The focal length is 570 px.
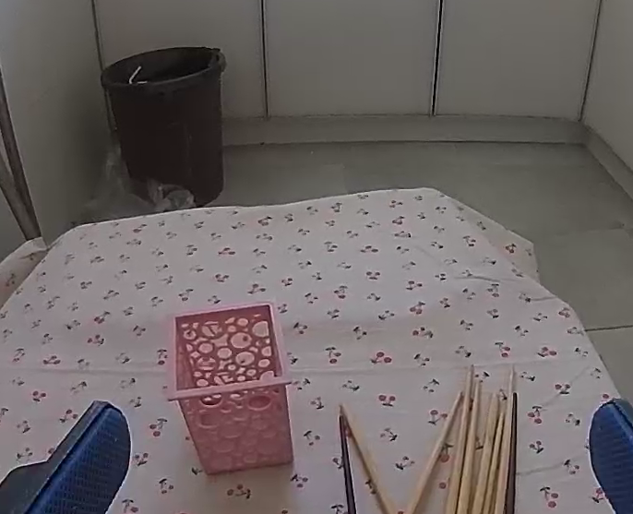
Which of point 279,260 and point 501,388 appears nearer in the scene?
point 501,388

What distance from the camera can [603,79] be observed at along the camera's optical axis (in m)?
1.209

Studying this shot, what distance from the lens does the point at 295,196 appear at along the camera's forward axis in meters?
1.233

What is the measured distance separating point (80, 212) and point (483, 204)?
0.862 m

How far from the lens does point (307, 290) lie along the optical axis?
553 millimetres

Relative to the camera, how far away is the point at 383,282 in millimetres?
558

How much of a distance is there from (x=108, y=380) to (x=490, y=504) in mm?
331

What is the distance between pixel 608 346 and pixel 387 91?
2.602 ft

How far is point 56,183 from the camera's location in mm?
1043

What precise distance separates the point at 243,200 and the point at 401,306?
753 millimetres

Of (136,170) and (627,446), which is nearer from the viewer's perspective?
(627,446)

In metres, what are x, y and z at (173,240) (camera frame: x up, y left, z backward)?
(0.019, 0.162, -0.633)

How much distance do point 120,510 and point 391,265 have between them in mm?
354

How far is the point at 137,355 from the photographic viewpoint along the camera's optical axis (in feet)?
1.618

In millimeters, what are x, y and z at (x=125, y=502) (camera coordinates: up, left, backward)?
(-179, 143, -374)

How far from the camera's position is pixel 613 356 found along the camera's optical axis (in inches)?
32.05

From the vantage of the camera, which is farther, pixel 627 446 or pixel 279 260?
pixel 279 260

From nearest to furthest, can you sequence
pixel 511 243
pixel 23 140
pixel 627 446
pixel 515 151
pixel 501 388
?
pixel 627 446, pixel 501 388, pixel 511 243, pixel 23 140, pixel 515 151

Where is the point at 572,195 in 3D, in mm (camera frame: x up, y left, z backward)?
(143, -588, -1213)

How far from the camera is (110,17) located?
1185mm

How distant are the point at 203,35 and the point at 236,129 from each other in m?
0.255

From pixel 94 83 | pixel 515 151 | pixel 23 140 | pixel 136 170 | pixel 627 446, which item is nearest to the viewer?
pixel 627 446

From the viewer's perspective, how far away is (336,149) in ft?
4.611
